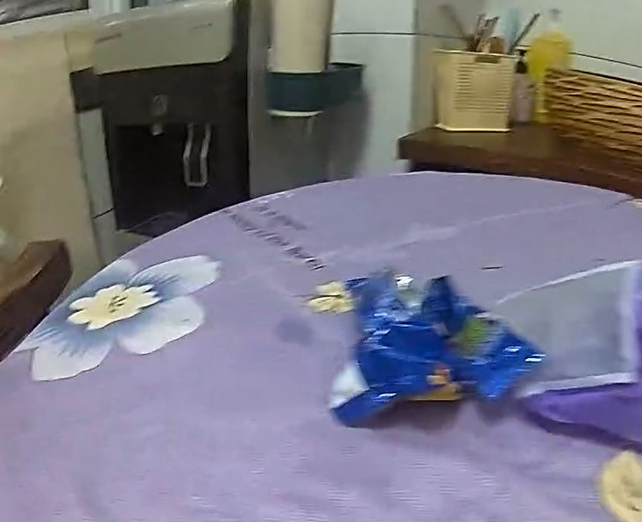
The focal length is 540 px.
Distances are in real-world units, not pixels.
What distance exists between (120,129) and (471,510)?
893 mm

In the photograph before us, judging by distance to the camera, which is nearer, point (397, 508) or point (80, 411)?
point (397, 508)

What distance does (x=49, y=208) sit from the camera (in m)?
0.86

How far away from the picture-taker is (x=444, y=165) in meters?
0.88

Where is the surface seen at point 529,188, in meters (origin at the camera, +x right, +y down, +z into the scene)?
(0.231, -0.090, 0.576)

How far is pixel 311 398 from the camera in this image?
252mm

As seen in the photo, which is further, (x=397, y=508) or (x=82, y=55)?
(x=82, y=55)

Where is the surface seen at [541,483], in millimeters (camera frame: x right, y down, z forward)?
(90, 89, 193)

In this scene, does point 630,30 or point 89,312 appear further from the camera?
point 630,30

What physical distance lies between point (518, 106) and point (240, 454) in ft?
3.38

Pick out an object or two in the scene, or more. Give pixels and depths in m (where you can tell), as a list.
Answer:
- crumpled blue wrapper [428, 349]: 0.224 m
- clear flat packet [586, 328]

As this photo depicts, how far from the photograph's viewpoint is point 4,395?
262 millimetres

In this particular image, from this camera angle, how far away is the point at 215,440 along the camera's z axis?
0.744 feet

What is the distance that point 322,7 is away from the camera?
0.73 meters

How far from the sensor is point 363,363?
218 millimetres

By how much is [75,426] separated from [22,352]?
3.82 inches

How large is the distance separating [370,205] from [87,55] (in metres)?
0.67

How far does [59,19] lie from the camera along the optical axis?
845 millimetres
